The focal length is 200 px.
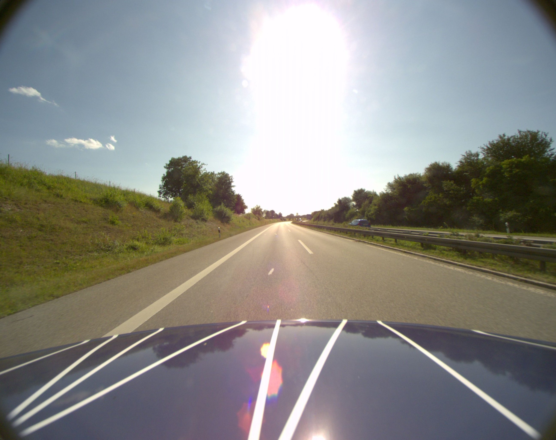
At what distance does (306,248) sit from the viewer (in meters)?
11.2

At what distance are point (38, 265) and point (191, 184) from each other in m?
31.4

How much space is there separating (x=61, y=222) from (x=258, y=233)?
15.6 meters

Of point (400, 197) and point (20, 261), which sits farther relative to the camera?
point (400, 197)

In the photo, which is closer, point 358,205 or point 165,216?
point 165,216

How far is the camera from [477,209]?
72.5ft

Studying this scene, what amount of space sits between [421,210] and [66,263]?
39.1 m

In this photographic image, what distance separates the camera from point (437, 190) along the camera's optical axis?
1144 inches

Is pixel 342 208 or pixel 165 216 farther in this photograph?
pixel 342 208

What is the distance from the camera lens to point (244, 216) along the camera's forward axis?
60.4 metres

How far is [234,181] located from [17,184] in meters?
40.1

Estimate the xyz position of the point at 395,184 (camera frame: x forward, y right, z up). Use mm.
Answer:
(37127, 22184, 7176)

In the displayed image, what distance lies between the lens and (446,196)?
27102mm

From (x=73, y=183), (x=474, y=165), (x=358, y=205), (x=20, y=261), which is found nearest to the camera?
(x=20, y=261)

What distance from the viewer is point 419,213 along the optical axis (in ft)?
102

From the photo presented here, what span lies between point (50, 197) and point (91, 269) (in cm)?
753

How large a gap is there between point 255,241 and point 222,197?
116 feet

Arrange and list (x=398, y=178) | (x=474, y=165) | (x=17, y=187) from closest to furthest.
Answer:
(x=17, y=187), (x=474, y=165), (x=398, y=178)

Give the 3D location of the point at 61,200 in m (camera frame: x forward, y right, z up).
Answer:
(11.97, -13.35, 1.33)

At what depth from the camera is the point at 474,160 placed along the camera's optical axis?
24801 mm

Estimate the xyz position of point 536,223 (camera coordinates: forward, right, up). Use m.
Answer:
(17.07, 22.54, -0.10)

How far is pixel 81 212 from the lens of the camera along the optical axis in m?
12.1

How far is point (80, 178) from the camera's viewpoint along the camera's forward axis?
1880 cm
